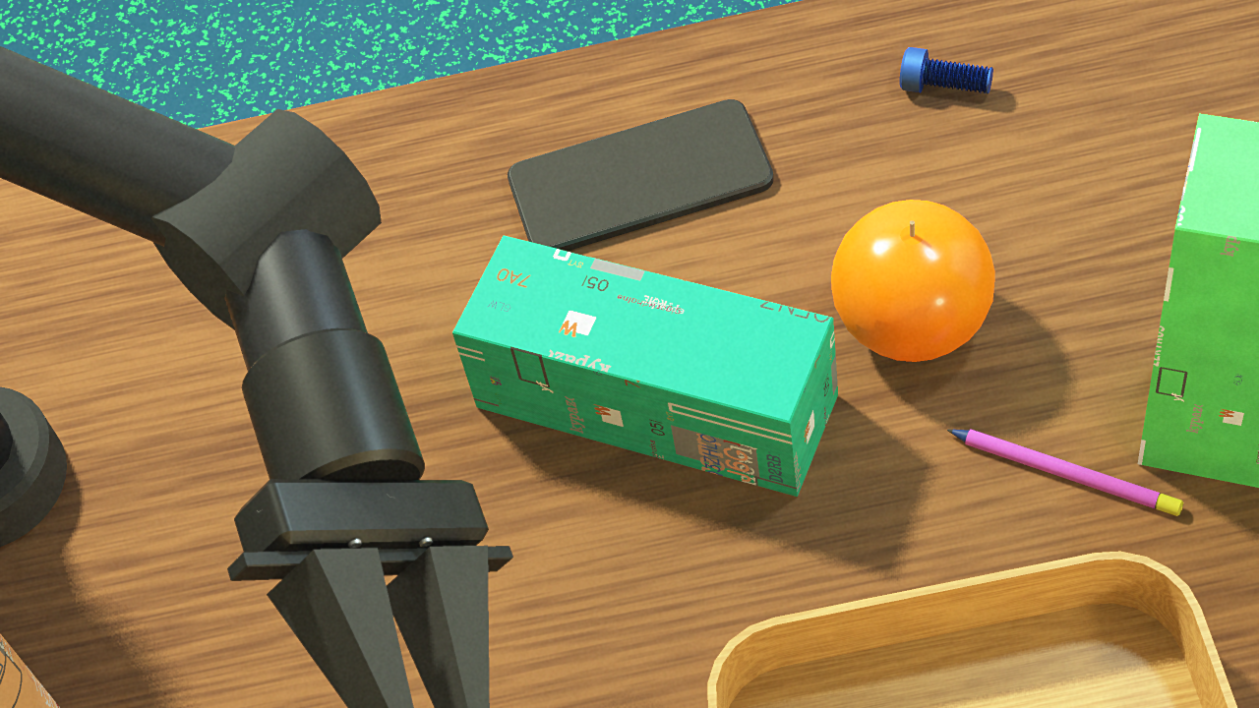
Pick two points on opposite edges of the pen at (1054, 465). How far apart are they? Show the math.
True size: about 12.1 cm
Endpoints: (947, 429), (1182, 509)
Size in pixels = sqrt((1182 - 947)^2 + (509 - 429)^2) = 248 px
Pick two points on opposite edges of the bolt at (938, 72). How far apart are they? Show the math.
True size: about 5.1 cm
Endpoints: (901, 67), (992, 80)
Size in pixels = sqrt((992 - 901)^2 + (80 - 67)^2) = 92 px
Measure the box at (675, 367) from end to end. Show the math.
True size: about 19.3 cm
Endpoints: (464, 309), (830, 411)
Size in pixels = sqrt((830 - 464)^2 + (411 - 309)^2) = 380 px
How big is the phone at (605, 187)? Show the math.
True size: about 14.1 cm
Endpoints: (520, 213), (759, 141)
Size in pixels = sqrt((759 - 520)^2 + (213 - 141)^2) = 250 px
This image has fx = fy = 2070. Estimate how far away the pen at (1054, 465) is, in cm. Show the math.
Distance = focal length * true size / size in pixels = 2070 * 12.1 / 248 = 101.0 cm
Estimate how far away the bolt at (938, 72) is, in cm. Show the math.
Distance = focal length * true size / size in pixels = 2070 * 5.1 / 92 = 114.8 cm
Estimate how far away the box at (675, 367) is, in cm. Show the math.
Distance = focal length * true size / size in pixels = 2070 * 19.3 / 380 = 105.1 cm
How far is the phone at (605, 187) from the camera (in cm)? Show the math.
Distance = focal length * true size / size in pixels = 2070 * 14.1 / 250 = 116.7 cm
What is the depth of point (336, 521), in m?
0.780
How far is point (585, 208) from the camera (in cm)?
115.3
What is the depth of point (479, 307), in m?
1.045
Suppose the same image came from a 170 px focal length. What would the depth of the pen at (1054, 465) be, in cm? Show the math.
Distance = focal length * true size / size in pixels = 170 * 12.1 / 248 = 8.3 cm
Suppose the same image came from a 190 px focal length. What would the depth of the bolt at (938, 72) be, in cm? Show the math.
Distance = focal length * true size / size in pixels = 190 * 5.1 / 92 = 10.5 cm
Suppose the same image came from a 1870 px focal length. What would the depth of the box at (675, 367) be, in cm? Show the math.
Distance = focal length * true size / size in pixels = 1870 * 19.3 / 380 = 95.0 cm
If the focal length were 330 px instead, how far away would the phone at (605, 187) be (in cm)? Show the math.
Distance = focal length * true size / size in pixels = 330 * 14.1 / 250 = 18.6 cm
